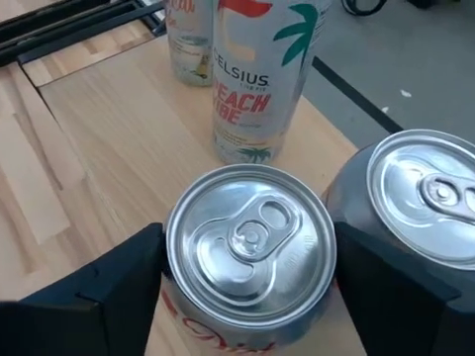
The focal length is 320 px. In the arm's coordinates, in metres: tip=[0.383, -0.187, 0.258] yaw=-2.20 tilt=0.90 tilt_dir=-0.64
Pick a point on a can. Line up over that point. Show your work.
Can: at (248, 275)
Where the gripper would land: (252, 234)
Gap right in the picture: about -0.002 m
Gap up in the picture: about -0.016 m
Picture right, in the arm's axes = (cos(yaw), sin(yaw)) = (cos(-2.20), sin(-2.20)) = (-0.589, -0.808)
Picture up, in the arm's axes = (-sin(yaw), cos(yaw)) = (0.808, -0.589)
Move = gap right * picture right + gap up * picture up = -0.002 * (-0.589, -0.808) + (-0.016) * (0.808, -0.589) = (-0.012, 0.011) m
Target = tip + move = (0.383, -0.187) + (-0.012, 0.011) = (0.371, -0.176) m
Length of the move = sqrt((-0.012)^2 + 0.011^2) = 0.016 m
Lined up before the move (within 0.02 m)? 0.016 < 0.02, so yes
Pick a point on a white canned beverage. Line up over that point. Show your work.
White canned beverage: at (266, 33)
Where the gripper would land: (252, 234)
Gap right in the picture: about 0.009 m
Gap up in the picture: about 0.089 m
Picture right, in the arm's axes = (cos(yaw), sin(yaw)) = (cos(-2.20), sin(-2.20)) = (-0.589, -0.808)
Picture up, in the arm's axes = (-sin(yaw), cos(yaw)) = (0.808, -0.589)
Move = gap right * picture right + gap up * picture up = 0.009 * (-0.589, -0.808) + 0.089 * (0.808, -0.589) = (0.067, -0.060) m
Target = tip + move = (0.383, -0.187) + (0.067, -0.060) = (0.450, -0.247) m
Length of the move = sqrt(0.067^2 + (-0.060)^2) = 0.090 m
Lined up before the move (within 0.02 m)? 0.090 >= 0.02, so no
